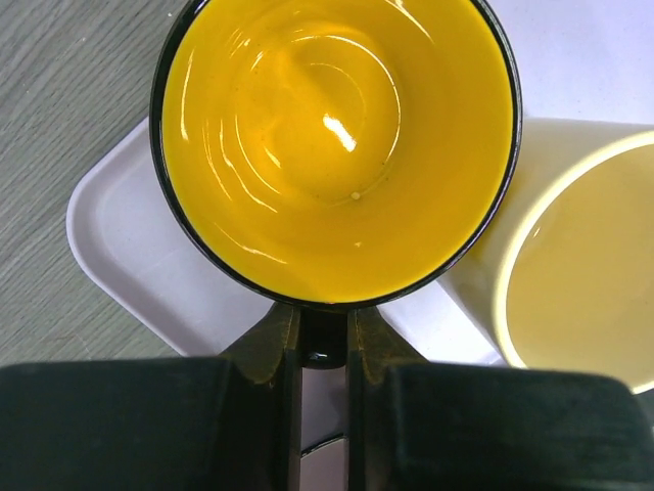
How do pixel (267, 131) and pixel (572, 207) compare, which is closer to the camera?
pixel (267, 131)
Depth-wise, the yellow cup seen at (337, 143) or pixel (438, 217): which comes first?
pixel (438, 217)
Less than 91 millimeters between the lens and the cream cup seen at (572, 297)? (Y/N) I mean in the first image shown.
N
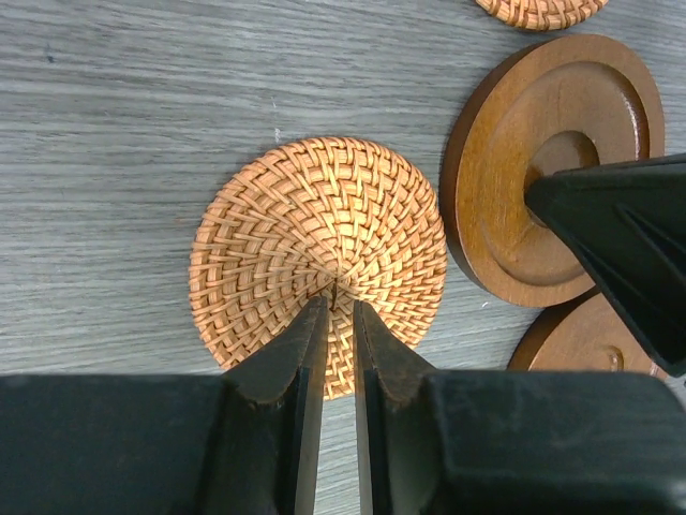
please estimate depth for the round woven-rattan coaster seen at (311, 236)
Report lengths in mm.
141 millimeters
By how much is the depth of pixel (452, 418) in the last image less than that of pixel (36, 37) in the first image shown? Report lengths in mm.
121 millimeters
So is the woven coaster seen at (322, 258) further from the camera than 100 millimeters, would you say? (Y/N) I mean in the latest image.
Y
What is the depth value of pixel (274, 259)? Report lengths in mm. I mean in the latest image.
140 millimeters
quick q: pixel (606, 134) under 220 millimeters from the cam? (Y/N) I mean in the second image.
Y
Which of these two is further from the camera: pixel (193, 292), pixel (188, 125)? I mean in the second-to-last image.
pixel (193, 292)
